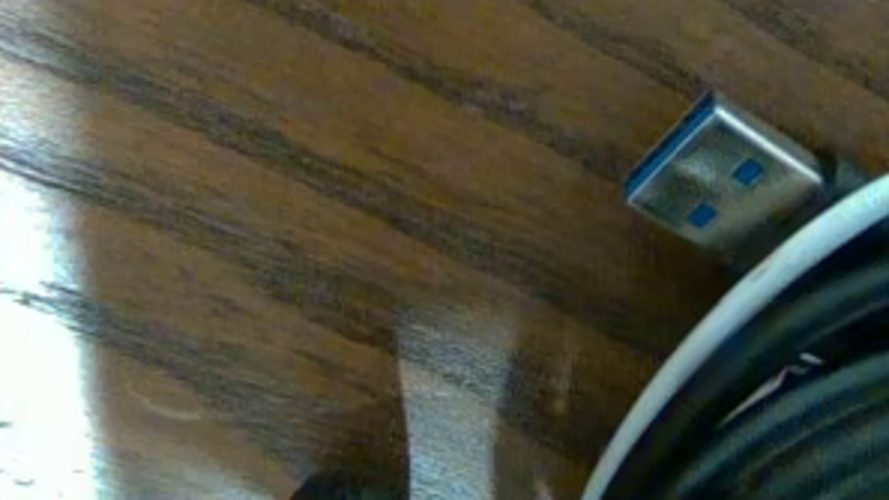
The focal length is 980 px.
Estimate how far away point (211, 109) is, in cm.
8.3
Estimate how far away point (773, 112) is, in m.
0.089
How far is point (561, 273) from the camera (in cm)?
9.1
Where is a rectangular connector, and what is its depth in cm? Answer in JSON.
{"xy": [728, 175], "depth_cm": 8.9}
